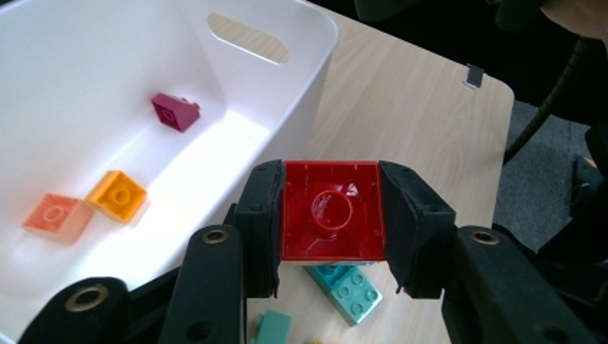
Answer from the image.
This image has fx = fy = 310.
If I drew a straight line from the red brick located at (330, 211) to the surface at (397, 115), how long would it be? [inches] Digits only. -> 13.1
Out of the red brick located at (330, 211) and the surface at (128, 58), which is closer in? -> red brick located at (330, 211)
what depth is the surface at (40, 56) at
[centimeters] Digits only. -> 21.3
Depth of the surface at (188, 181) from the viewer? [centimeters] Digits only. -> 29.9
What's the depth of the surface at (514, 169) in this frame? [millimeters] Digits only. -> 1208
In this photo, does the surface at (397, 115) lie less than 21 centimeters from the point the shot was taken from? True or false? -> False.
